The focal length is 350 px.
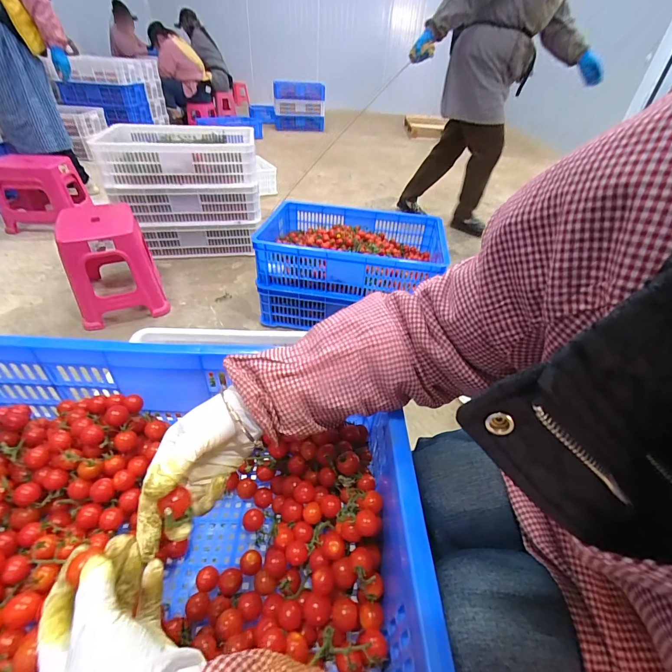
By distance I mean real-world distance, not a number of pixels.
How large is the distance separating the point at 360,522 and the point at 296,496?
0.332 feet

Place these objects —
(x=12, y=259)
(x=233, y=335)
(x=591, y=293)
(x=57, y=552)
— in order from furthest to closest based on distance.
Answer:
(x=12, y=259) > (x=233, y=335) > (x=57, y=552) > (x=591, y=293)

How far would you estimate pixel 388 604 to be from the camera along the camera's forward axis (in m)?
0.34

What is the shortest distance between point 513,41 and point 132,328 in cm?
206.6

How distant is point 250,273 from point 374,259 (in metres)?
0.72

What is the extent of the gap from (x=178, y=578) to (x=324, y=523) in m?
0.17

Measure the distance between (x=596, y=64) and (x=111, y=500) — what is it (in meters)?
2.48

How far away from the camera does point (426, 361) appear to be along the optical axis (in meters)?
0.35

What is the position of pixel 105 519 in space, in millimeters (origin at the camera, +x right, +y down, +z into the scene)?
(-264, 210, 396)

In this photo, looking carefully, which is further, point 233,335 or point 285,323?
point 285,323

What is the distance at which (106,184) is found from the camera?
4.592 feet

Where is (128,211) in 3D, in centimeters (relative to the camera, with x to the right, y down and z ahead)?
(-80.2, -48.0, 133.8)

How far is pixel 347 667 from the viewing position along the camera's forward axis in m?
0.31

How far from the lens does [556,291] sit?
0.688ft

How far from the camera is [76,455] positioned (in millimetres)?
412

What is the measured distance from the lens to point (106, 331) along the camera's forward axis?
1229 millimetres

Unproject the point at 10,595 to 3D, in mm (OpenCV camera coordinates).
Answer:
(-331, 264, 351)

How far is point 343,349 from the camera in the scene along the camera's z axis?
0.34 m

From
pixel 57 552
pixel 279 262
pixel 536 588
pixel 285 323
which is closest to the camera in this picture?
pixel 536 588

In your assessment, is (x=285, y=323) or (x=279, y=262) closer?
(x=279, y=262)

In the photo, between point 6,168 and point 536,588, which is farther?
point 6,168

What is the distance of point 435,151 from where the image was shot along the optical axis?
2.11 meters

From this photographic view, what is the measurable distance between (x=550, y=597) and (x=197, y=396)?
442mm
